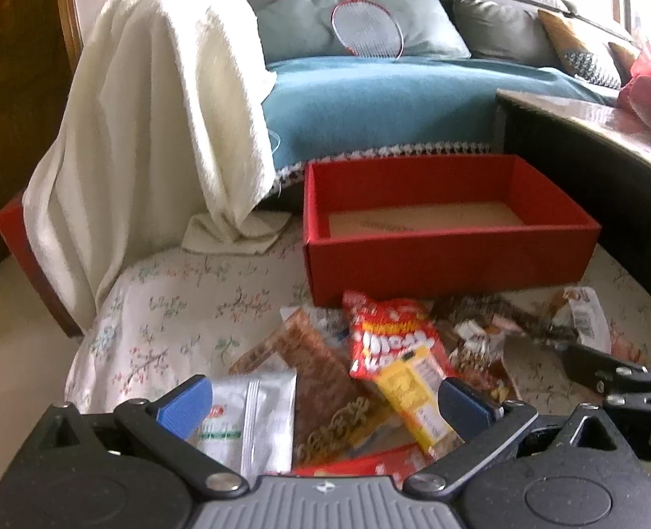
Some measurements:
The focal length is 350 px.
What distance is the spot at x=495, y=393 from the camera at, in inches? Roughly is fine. That's 8 inches.
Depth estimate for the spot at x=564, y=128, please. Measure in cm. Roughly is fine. Somewhere near 33 centimetres.
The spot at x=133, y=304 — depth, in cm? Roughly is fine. Somewhere near 34 centimetres.
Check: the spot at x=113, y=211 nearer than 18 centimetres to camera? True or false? false
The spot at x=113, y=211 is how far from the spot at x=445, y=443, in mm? The distance is about 426 millimetres.
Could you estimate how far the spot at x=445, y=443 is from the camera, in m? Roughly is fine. About 0.18 metres from the camera.
